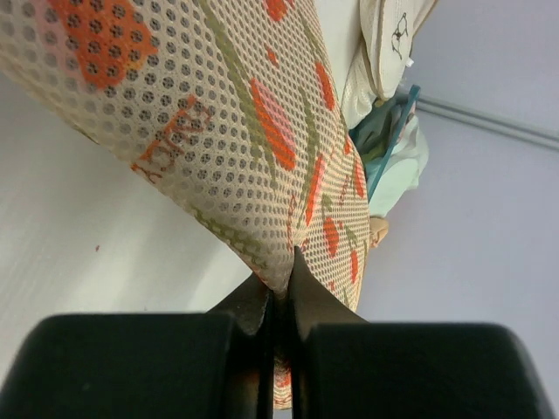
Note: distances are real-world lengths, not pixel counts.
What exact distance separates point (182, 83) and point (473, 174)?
0.817 meters

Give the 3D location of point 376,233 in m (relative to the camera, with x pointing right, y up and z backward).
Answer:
(0.172, -0.041, -0.636)

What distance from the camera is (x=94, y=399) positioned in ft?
0.099

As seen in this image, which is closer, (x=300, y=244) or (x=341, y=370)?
(x=341, y=370)

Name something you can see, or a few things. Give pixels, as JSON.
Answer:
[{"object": "mesh fabric", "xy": [237, 131]}]

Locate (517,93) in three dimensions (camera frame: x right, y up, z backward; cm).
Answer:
(45.2, 22.8, -65.5)

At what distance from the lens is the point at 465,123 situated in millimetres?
788

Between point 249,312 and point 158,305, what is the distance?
20.9 centimetres

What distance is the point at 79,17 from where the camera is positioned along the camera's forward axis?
6.4cm

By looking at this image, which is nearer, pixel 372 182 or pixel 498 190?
pixel 372 182

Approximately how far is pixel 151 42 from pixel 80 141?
10.3 centimetres

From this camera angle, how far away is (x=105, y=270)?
0.196m

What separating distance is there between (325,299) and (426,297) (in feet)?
2.339

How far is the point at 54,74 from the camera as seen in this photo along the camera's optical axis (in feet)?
0.220

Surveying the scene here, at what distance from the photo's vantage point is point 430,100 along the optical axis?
0.793m

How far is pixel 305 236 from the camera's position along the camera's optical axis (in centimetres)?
15.8

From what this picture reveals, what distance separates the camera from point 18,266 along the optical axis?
14.7 cm
